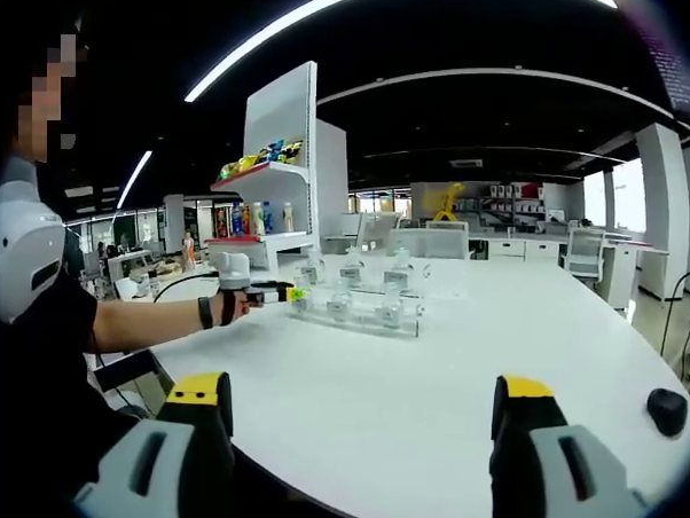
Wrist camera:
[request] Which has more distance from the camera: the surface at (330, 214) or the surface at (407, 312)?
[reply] the surface at (330, 214)
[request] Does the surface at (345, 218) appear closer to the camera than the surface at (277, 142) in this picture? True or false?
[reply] false
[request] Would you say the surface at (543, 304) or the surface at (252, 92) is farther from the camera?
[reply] the surface at (252, 92)
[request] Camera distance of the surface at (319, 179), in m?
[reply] 3.30 m
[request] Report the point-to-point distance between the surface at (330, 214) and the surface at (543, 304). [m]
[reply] 3.22 m
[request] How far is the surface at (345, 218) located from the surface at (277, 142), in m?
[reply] 1.89 m
